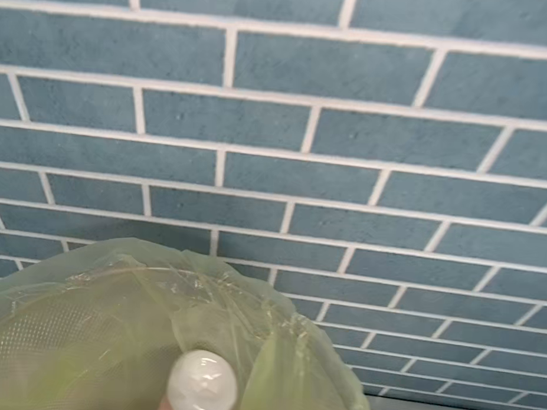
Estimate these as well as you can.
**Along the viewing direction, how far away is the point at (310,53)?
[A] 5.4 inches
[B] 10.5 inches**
[B]

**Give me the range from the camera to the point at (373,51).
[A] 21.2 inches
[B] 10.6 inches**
[B]

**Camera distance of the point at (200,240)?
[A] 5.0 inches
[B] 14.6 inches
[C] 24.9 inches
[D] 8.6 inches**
[B]

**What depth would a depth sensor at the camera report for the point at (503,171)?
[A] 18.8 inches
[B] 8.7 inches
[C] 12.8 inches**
[C]

